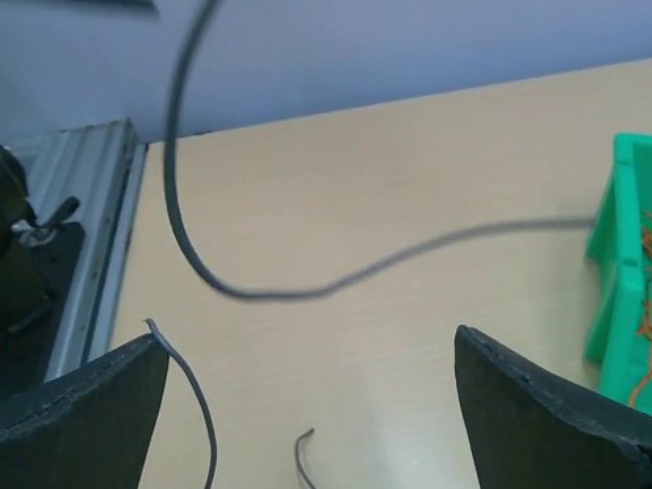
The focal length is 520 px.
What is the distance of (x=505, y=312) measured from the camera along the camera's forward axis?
0.34 meters

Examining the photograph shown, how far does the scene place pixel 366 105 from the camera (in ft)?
2.04

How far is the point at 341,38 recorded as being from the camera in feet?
1.87

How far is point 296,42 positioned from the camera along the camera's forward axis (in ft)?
1.86

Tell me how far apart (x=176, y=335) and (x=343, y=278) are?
124mm

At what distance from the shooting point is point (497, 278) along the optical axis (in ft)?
1.18

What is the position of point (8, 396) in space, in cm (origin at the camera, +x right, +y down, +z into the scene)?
(-20.0, 9.6, 32.0)

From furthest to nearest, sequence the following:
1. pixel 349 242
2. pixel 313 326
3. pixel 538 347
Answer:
1. pixel 349 242
2. pixel 313 326
3. pixel 538 347

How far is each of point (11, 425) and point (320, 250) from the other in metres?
0.33

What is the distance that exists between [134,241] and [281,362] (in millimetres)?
190

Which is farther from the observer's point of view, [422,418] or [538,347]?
[538,347]

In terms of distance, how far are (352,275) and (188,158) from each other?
245 mm

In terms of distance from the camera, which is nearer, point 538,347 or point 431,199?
point 538,347

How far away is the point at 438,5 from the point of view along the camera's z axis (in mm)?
562

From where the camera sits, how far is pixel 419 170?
18.48 inches

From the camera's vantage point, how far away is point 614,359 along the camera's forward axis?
242mm

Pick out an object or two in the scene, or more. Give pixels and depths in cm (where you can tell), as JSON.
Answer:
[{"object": "blurred wire", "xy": [170, 154]}, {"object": "green bin", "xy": [621, 271], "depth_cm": 25.0}]

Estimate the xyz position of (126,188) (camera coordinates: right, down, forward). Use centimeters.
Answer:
(-19.6, -5.5, 51.5)
